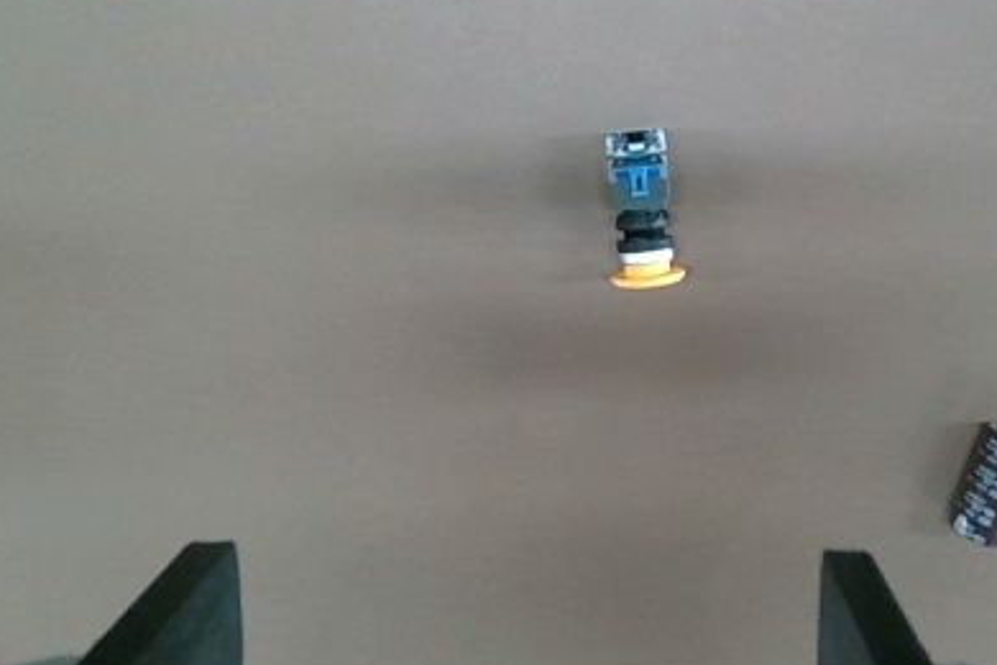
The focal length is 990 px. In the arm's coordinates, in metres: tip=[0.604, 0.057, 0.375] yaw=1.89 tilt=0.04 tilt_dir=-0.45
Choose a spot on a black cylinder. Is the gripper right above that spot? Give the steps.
Black cylinder: pixel (995, 479)
Going straight down, the gripper lands at: (597, 222)
Gap right in the image ≈ 0.213 m
Gap up in the image ≈ -0.141 m
Image right, in the arm's axes = (cos(yaw), sin(yaw)) = (cos(1.89), sin(1.89)) = (-0.314, 0.949)
Image up, in the arm's axes = (-sin(yaw), cos(yaw)) = (-0.949, -0.314)
Move = gap right * image right + gap up * image up = 0.213 * (-0.314, 0.949) + (-0.141) * (-0.949, -0.314) = (0.067, 0.246) m
Goal = tip + move = (0.604, 0.057) + (0.067, 0.246) = (0.671, 0.303) m
Length of the move = sqrt(0.067^2 + 0.246^2) = 0.255 m
Lined up (within 0.02 m)? 0.255 >= 0.02, so no
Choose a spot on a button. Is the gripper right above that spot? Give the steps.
Button: pixel (645, 211)
Going straight down, the gripper lands at: (597, 222)
Gap right in the image ≈ 0.025 m
Gap up in the image ≈ 0.010 m
Image right, in the arm's axes = (cos(yaw), sin(yaw)) = (cos(1.89), sin(1.89)) = (-0.314, 0.949)
Image up, in the arm's axes = (-sin(yaw), cos(yaw)) = (-0.949, -0.314)
Move = gap right * image right + gap up * image up = 0.025 * (-0.314, 0.949) + 0.010 * (-0.949, -0.314) = (-0.017, 0.021) m
Goal = tip + move = (0.604, 0.057) + (-0.017, 0.021) = (0.587, 0.078) m
Length of the move = sqrt((-0.017)^2 + 0.021^2) = 0.027 m
Lined up (within 0.02 m)? 0.027 >= 0.02, so no
